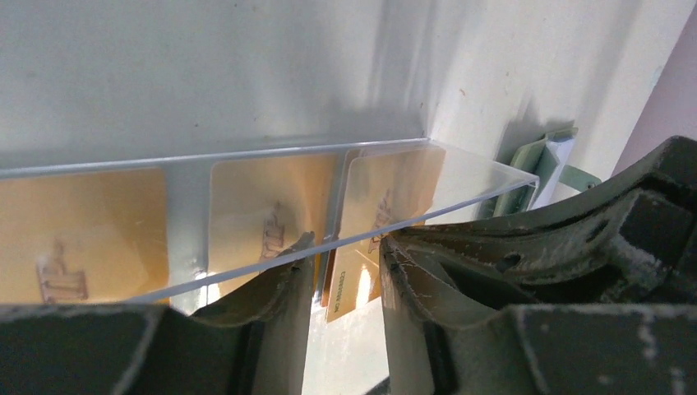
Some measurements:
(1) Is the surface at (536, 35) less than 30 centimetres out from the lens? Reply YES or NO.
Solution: YES
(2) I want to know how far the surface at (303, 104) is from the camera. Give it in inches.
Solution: Close to 5.2 inches.
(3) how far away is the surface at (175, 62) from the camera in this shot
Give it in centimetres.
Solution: Close to 9.8 centimetres.
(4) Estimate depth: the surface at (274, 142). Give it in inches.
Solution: 5.1 inches, roughly.
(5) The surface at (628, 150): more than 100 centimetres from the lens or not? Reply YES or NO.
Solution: NO
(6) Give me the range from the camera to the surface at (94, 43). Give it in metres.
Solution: The depth is 0.085 metres.
